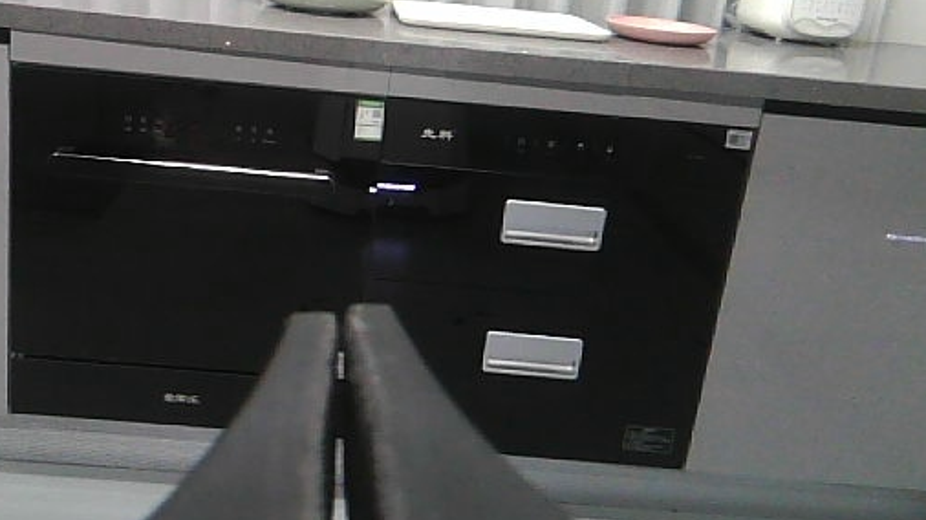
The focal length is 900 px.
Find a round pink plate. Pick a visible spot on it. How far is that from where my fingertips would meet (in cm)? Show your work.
Where the fingertips would meet: pixel (336, 369), depth ≈ 12.0 cm
Round pink plate: pixel (661, 32), depth ≈ 161.2 cm
Ahead = object depth − fingertip depth = 161.2 − 12.0 = 149.2 cm
Right of the fingertips ≈ 57.8 cm
Down from the fingertips ≈ -22.6 cm
Total distance = √(ahead² + right² + down²) = √(149.2² + 57.8² + (-22.6)²) = 161.6 cm
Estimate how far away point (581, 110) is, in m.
1.44
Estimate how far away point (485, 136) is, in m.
1.45
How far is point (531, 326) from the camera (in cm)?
154.7
